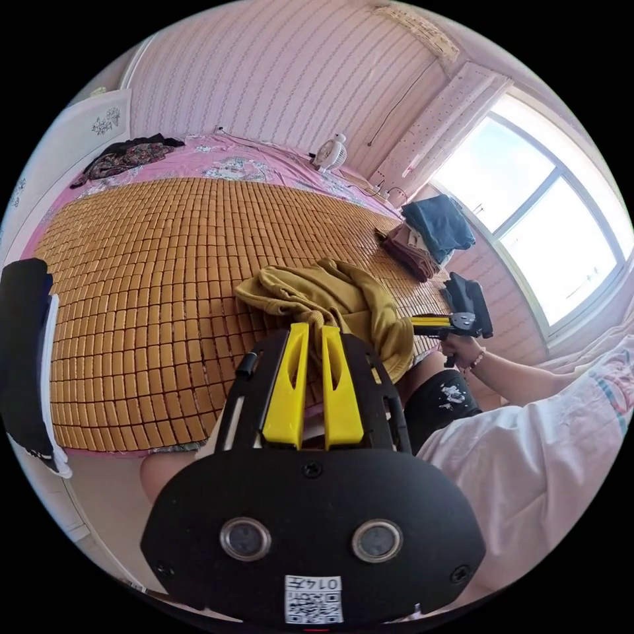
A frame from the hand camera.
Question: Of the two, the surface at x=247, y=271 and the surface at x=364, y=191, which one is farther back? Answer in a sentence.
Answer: When the surface at x=247, y=271 and the surface at x=364, y=191 are compared by camera distance, the farther is the surface at x=364, y=191.

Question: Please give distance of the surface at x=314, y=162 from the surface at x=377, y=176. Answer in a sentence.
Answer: Taking depth into account, the surface at x=314, y=162 and the surface at x=377, y=176 are 114.3cm apart.

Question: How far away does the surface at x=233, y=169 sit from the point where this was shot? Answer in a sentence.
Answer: Measured from the camera, the surface at x=233, y=169 is 60.8cm away.

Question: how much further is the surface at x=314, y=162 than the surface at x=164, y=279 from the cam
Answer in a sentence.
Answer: The surface at x=314, y=162 is farther from the camera than the surface at x=164, y=279 by 72.2cm.

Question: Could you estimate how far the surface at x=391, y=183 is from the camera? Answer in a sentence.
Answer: The surface at x=391, y=183 sits 157.7cm from the camera.

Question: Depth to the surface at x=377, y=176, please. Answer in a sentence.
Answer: The surface at x=377, y=176 has a depth from the camera of 168.6cm.

